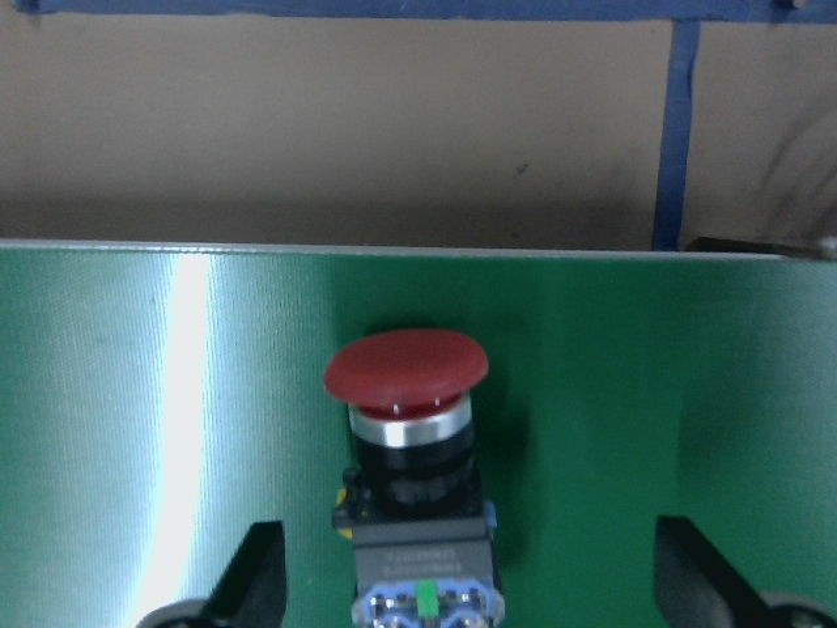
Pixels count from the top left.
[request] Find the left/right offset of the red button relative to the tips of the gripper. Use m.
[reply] 0.016 left
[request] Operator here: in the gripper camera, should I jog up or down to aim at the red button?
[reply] up
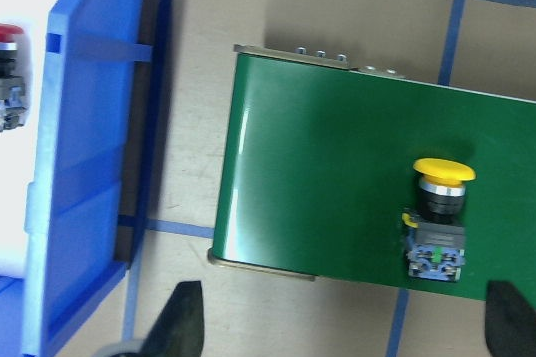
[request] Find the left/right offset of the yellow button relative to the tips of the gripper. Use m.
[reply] 0.072 right
